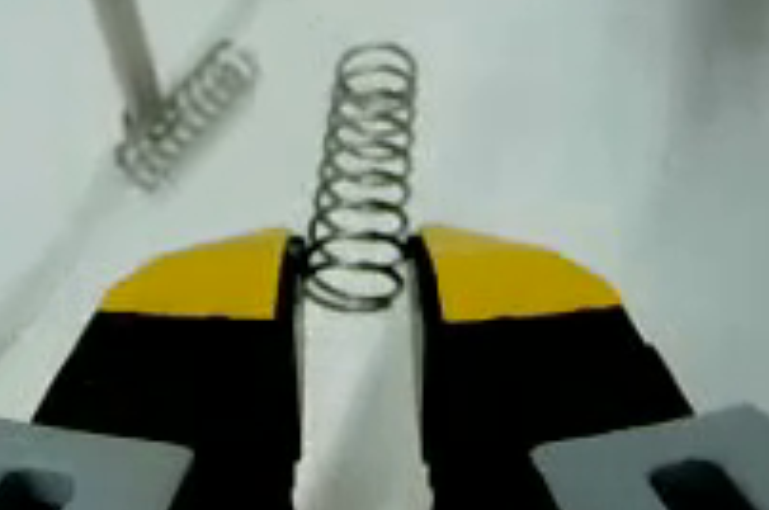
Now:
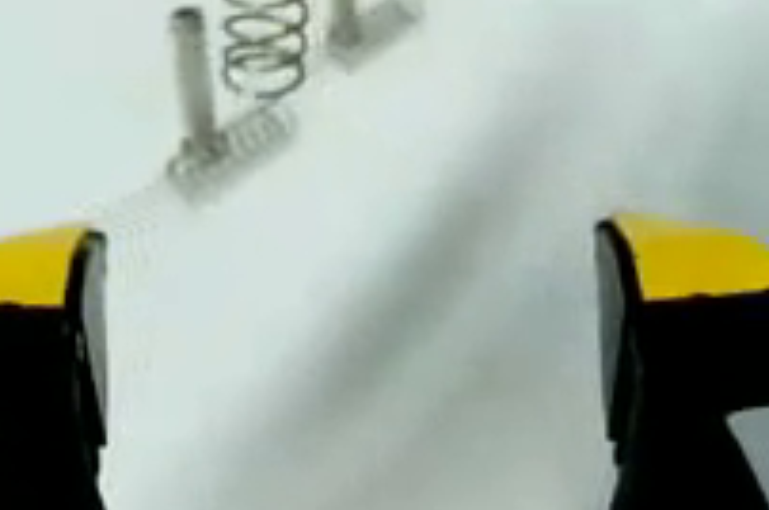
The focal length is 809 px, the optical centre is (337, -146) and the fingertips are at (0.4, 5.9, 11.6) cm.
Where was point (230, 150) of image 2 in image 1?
[183, 117]
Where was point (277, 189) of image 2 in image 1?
[251, 155]
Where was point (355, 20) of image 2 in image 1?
out of view
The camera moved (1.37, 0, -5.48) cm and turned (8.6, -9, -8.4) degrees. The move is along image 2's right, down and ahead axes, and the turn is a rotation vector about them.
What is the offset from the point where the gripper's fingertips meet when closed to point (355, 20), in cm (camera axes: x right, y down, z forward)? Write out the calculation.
In image 1: out of view, so can't triangulate
Depth ≈ 35.1 cm
Right of the camera ≈ 0.8 cm
Down from the camera ≈ 7.4 cm
From the fingertips = (right, down, depth) - fingertips = (0.8, 7.4, 35.1) - (0.4, 5.9, 11.6) = (0.4, 1.5, 23.5) cm
If I closed now, would that point be between the fingertips? no
